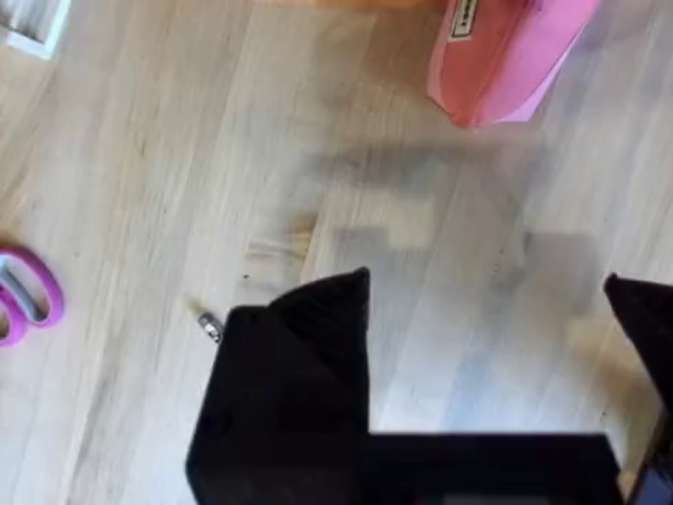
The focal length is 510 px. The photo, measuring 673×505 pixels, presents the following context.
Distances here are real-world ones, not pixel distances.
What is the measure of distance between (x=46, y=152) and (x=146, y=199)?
0.090m

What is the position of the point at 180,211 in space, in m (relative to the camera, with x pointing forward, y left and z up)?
(0.410, 0.122, 0.032)

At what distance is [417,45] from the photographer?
1.218ft

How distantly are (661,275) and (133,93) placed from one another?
419 millimetres

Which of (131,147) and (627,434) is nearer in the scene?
(627,434)

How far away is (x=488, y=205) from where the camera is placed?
14.60 inches

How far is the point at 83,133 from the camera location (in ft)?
1.369

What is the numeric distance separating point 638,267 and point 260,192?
28.6 centimetres

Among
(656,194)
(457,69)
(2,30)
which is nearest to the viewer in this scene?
(457,69)

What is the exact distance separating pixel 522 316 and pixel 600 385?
78 millimetres

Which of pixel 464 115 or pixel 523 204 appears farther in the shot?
pixel 523 204

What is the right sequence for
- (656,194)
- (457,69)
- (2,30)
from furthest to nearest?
(2,30), (656,194), (457,69)

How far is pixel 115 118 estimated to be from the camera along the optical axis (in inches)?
16.23

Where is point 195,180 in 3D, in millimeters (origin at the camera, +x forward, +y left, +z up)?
(406, 109, 56)

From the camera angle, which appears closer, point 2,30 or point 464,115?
point 464,115

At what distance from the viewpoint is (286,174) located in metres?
0.394

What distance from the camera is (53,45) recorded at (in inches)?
16.35

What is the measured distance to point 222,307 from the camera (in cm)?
41.1

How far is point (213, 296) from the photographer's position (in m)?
0.411

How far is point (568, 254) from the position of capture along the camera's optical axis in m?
0.364

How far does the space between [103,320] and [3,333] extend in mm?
115

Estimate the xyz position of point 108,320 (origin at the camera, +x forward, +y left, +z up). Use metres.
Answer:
(0.426, 0.183, -0.055)

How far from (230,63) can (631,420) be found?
40.3 cm
